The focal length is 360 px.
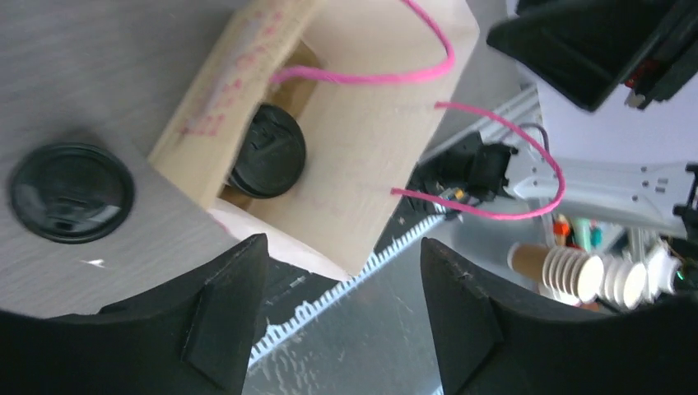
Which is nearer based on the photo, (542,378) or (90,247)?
(542,378)

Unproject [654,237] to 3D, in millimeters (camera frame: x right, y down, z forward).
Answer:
(1043, 128, 1198)

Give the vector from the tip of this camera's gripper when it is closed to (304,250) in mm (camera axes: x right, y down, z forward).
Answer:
(-26, 15, 79)

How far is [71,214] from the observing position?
327mm

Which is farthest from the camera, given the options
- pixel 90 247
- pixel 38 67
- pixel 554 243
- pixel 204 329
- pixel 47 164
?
pixel 554 243

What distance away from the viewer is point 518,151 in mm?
506

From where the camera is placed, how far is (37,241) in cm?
35.6

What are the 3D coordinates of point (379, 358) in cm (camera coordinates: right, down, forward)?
(5.5, 28.2, 63.0)

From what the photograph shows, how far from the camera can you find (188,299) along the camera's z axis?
80 millimetres

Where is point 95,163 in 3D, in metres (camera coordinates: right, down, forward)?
(-0.242, -0.035, 0.336)

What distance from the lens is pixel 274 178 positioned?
340mm

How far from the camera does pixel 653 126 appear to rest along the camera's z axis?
2.051 feet

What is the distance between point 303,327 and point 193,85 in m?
0.37

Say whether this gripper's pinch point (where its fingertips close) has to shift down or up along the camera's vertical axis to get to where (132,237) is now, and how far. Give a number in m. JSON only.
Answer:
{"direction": "down", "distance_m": 0.025}

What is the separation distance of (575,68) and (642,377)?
211mm

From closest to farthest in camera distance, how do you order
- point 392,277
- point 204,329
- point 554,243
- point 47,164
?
point 204,329 → point 47,164 → point 392,277 → point 554,243

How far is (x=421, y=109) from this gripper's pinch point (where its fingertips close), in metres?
0.17

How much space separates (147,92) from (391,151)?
28.9 centimetres

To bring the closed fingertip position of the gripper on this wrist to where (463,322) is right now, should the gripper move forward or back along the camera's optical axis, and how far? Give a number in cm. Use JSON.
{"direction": "back", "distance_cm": 5.4}

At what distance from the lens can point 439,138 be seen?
634 mm

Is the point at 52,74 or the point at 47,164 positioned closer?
the point at 47,164

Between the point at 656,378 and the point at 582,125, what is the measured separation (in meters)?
0.84

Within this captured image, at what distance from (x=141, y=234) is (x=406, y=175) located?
12.61 inches

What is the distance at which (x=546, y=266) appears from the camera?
0.72m

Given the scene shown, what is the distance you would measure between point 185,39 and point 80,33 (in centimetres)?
9.8

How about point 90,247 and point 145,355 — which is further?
point 90,247

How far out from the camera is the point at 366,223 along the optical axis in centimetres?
26.4
